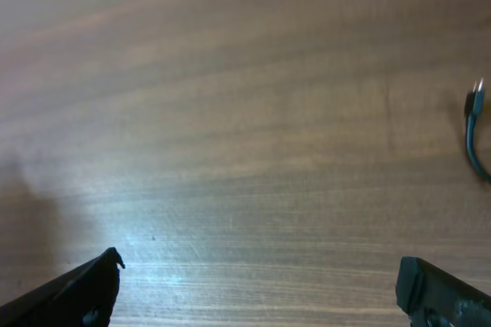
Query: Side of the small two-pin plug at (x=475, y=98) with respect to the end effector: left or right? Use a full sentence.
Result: Relative to my fingers, the small two-pin plug at (x=475, y=98) is on my right.
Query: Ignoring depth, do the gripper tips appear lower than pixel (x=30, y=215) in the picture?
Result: Yes.
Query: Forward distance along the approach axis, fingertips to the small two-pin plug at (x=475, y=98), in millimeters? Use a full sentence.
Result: Projected onto the approach axis, the distance from the fingertips to the small two-pin plug at (x=475, y=98) comes to 175mm.
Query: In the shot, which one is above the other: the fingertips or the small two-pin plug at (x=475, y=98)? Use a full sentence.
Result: In the shot, the small two-pin plug at (x=475, y=98) is above the fingertips.
